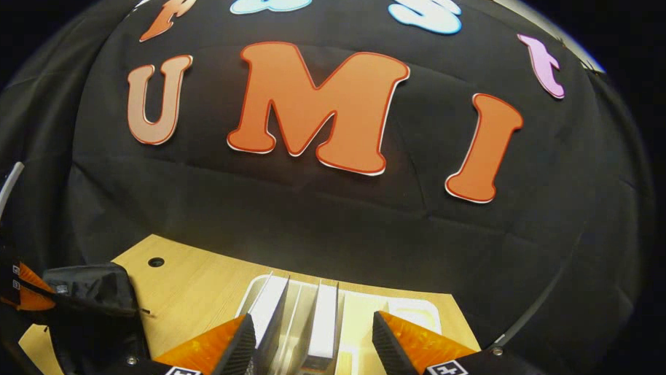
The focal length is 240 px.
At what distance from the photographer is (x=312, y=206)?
55.1cm

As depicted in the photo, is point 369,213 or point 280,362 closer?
point 280,362

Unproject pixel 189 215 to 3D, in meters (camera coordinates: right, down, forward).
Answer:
(-0.420, 0.082, 0.598)

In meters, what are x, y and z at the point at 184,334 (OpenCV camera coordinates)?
(-0.294, 0.326, 0.313)

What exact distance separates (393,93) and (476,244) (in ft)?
1.580

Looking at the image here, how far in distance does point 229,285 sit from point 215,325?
6.06 inches

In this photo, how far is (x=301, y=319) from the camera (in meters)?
0.383

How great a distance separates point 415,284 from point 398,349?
61.6cm

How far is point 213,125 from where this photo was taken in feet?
1.627

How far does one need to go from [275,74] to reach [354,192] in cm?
34.4

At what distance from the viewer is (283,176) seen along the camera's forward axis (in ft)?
1.743

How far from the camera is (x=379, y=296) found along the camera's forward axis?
36.8cm

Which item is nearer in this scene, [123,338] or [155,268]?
[123,338]

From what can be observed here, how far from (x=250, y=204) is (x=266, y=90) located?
319 mm

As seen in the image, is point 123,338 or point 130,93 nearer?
point 123,338

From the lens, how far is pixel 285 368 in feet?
0.992

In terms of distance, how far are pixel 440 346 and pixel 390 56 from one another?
52.5 cm

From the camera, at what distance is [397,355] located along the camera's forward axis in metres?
0.081

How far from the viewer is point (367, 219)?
21.62 inches

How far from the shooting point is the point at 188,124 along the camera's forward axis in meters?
0.498

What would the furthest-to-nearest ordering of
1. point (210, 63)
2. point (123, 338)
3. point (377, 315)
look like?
point (210, 63) > point (123, 338) > point (377, 315)

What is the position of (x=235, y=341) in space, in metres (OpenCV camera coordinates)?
(-0.048, 0.087, 0.087)

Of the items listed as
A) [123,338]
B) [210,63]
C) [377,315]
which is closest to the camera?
[377,315]
